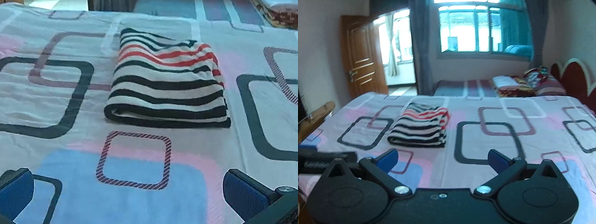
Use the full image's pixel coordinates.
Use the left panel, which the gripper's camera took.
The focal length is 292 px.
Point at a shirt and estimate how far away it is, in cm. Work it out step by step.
Position in the image: (168, 85)
Edge pixels: (113, 72), (224, 94)
Span in pixels = sqrt((224 - 113)^2 + (94 - 72)^2) = 113 px
True span ≈ 22.2 cm
Depth = focal length * true span / span in pixels = 292 * 22.2 / 113 = 57.4 cm
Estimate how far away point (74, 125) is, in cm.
50.8
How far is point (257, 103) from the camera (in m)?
0.548
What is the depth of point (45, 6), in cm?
332.8
